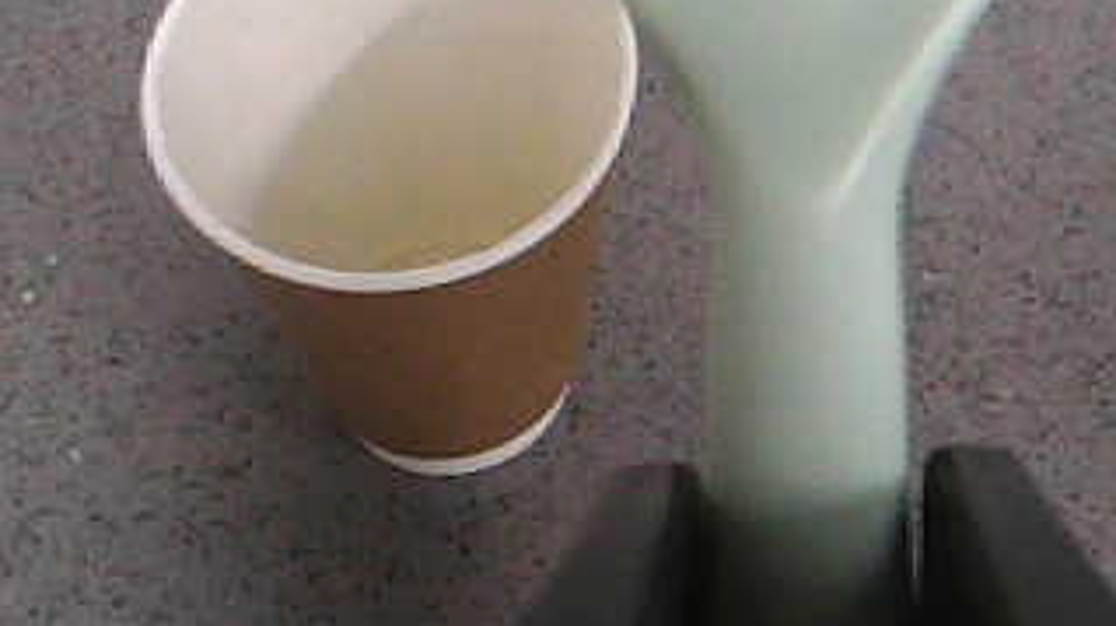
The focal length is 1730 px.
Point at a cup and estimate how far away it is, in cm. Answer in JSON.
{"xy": [393, 75], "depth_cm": 36.5}
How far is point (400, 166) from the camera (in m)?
0.39
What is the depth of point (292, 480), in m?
0.40
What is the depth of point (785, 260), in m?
0.12
